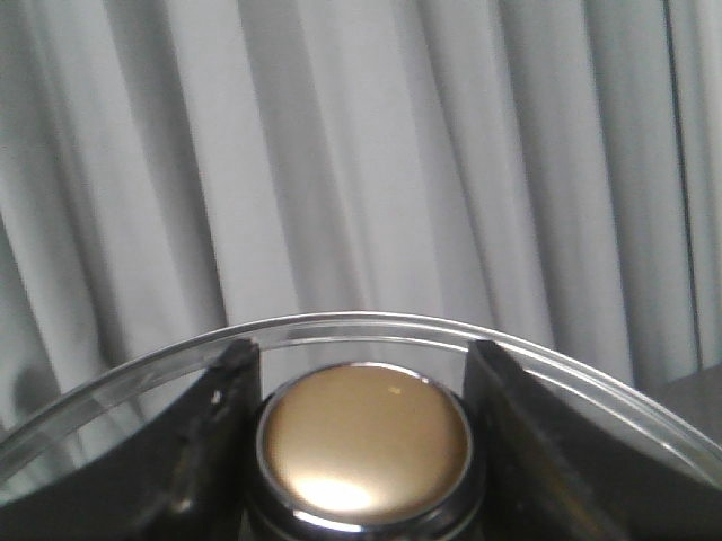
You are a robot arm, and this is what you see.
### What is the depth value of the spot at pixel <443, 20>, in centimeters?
It's about 64.1 cm away.

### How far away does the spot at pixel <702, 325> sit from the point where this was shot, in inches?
I'd say 32.1 in.

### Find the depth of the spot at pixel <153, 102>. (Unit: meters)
About 0.573 m from the camera.

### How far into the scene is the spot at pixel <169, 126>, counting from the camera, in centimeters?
Looks like 58.8 cm.

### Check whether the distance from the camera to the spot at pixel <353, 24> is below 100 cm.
yes

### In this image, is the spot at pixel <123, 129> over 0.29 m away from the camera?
yes

